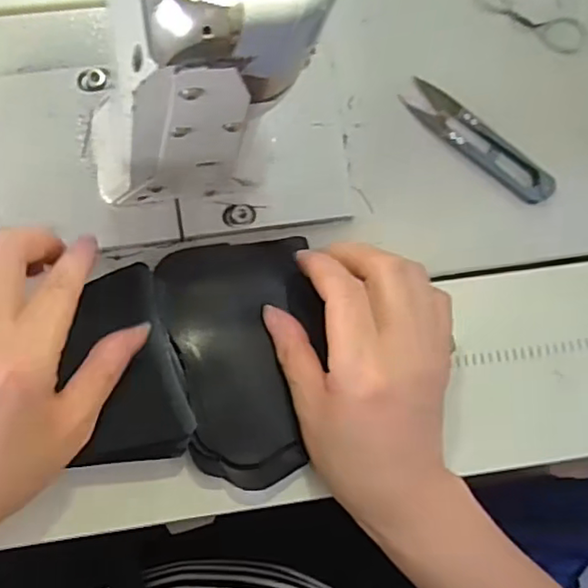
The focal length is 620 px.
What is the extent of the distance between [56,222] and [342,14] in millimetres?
202

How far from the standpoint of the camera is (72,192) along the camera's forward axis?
0.341 meters

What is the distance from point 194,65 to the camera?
20.6 centimetres

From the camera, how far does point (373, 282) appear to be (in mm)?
303

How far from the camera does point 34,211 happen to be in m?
0.334

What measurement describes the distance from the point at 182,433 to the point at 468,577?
156mm

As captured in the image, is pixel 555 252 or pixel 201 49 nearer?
pixel 201 49

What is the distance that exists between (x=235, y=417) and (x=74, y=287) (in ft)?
0.394

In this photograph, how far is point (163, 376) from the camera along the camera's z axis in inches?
12.40

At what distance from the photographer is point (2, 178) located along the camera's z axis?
329 millimetres

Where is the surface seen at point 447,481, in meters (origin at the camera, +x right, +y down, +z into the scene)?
(0.075, 0.095, 0.318)

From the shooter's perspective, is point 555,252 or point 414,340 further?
point 555,252

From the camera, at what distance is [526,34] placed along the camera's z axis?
0.409 metres

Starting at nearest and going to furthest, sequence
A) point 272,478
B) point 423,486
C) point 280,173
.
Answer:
1. point 423,486
2. point 272,478
3. point 280,173

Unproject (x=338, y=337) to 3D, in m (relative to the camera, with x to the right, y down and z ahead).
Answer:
(0.019, 0.021, 0.290)

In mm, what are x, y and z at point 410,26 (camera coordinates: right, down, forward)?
(64, -153, 397)

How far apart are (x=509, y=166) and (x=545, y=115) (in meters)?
0.034

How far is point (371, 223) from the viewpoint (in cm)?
37.9

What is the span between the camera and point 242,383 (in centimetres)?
34.0

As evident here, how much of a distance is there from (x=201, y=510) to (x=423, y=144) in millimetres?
247

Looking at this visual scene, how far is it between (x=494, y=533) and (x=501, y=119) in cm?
23.7

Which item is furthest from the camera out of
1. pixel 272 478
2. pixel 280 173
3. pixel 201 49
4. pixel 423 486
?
pixel 280 173

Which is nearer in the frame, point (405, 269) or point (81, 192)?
point (405, 269)
